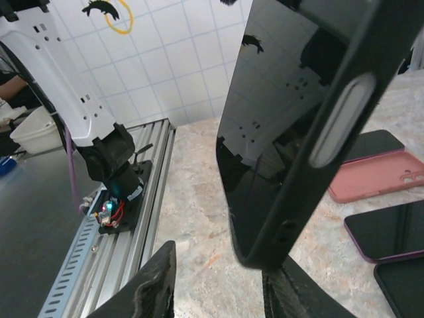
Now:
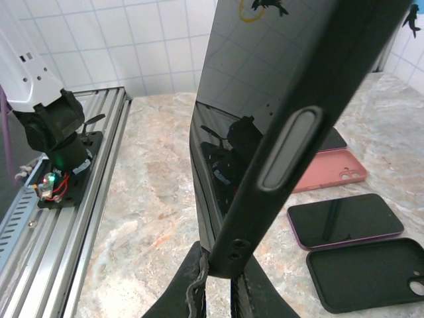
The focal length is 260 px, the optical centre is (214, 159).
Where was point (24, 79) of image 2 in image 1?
[84, 117]
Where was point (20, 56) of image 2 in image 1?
[81, 98]
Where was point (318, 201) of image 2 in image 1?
[379, 208]
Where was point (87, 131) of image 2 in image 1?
[138, 161]
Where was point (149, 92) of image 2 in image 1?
[191, 120]
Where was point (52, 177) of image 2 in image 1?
[110, 205]
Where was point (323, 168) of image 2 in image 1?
[380, 173]
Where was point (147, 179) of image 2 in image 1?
[195, 200]
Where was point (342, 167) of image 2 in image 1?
[403, 170]
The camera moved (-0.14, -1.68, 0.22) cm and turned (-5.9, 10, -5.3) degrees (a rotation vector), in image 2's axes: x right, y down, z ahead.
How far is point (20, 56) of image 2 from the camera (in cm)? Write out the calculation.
In image 1: (81, 98)
Lens distortion: small
With the camera's turn undone = (81, 98) rotated by (5.9, -10, 5.3) degrees = (20, 44)
Parallax in y = 44 - 56 = -12 px
Pixels from centre = 44 - 159 = -115 px
Depth = (focal length × move down - pixels from centre × move ahead) / parallax = (260 × (-1.68) - (-115) × 0.22) / (-12) = (-436.8 - (-25.3)) / (-12) = -411.5 / (-12) = 34.3 cm
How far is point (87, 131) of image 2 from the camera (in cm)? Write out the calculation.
In image 1: (138, 161)
Lens distortion: small
With the camera's turn undone = (138, 161) rotated by (5.9, -10, 5.3) degrees = (86, 124)
Parallax in y = 124 - 131 = -7 px, too small to triangulate
Depth ≈ 57.0 cm
